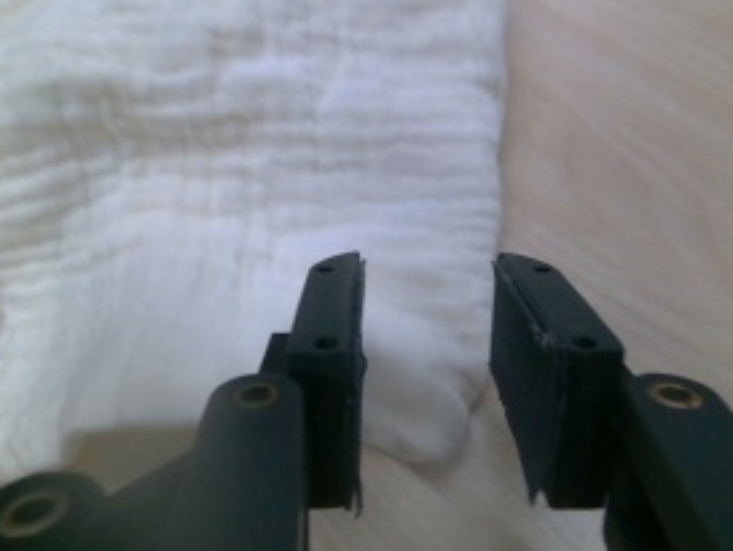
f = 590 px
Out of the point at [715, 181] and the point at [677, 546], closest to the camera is the point at [677, 546].
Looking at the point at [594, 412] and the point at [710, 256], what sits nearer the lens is the point at [594, 412].
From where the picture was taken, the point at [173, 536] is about 5.0 centimeters away.
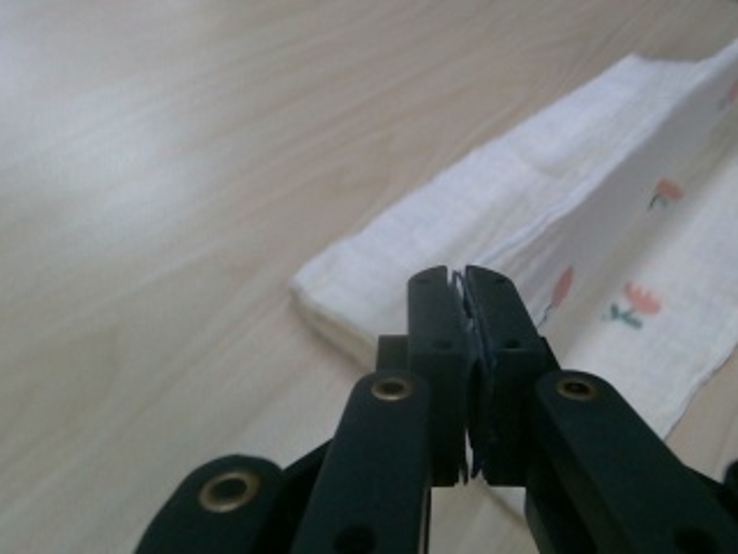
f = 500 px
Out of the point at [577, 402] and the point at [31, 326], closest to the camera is the point at [577, 402].
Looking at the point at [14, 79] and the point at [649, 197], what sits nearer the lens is the point at [649, 197].
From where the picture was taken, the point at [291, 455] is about 16.1 centimeters away.
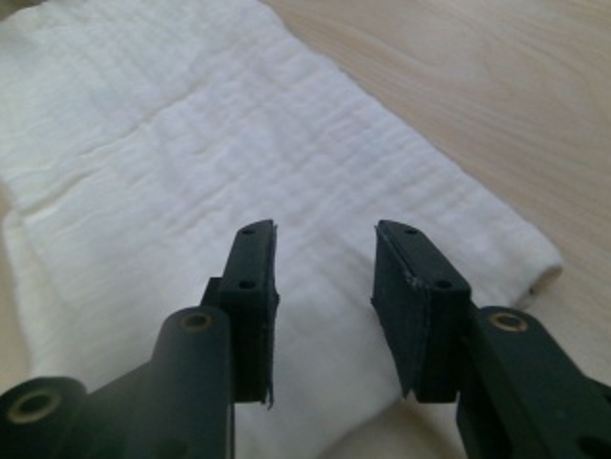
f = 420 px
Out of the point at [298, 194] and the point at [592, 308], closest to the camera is the point at [592, 308].
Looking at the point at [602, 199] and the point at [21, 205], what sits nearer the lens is the point at [602, 199].
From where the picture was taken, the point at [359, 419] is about 11.1 centimeters away.
